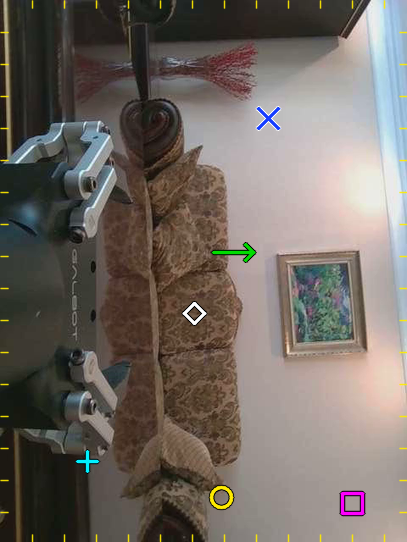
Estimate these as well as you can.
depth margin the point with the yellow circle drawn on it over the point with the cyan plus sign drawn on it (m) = 1.87
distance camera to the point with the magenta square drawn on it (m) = 2.34
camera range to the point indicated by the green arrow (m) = 2.44
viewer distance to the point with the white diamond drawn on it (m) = 2.09
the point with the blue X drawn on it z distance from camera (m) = 2.51
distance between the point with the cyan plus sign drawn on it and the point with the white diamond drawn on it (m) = 1.69
